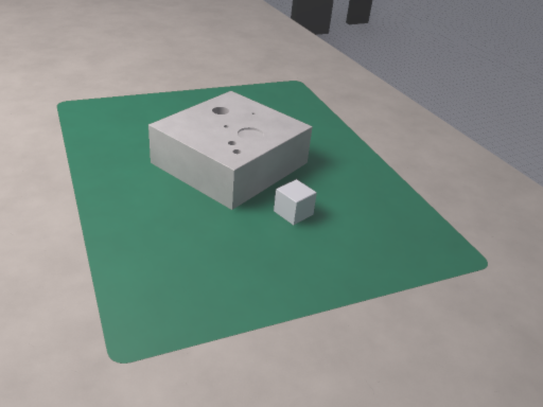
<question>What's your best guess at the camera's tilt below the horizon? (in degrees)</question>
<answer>36</answer>
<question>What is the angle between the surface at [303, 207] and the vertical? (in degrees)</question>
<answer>0</answer>
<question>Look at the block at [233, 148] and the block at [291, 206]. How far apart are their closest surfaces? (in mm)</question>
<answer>35</answer>
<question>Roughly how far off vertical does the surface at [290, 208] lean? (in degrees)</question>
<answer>1</answer>
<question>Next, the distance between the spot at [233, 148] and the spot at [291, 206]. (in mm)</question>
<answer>95</answer>
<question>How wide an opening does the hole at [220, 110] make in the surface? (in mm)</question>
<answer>22</answer>
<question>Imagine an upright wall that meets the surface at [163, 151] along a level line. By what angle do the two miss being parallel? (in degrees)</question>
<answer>0</answer>
